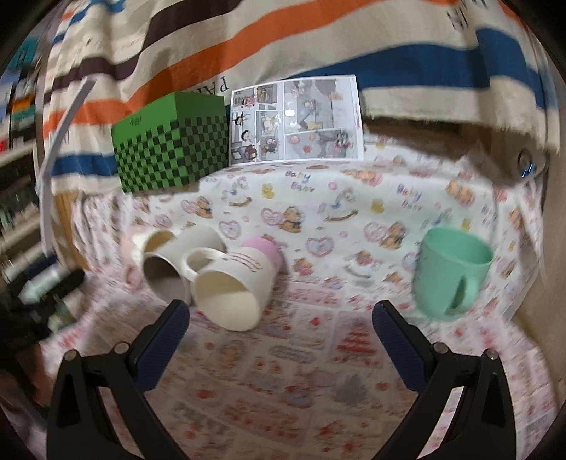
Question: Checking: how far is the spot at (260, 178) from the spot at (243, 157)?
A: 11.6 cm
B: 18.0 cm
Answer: A

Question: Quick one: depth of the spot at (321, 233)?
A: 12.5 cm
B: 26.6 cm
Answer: B

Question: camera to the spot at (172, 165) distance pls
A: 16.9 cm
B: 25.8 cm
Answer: B

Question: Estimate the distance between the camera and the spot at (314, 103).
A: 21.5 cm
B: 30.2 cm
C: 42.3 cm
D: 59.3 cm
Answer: B

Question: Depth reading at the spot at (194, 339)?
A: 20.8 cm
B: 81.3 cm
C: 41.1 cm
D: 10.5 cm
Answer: A

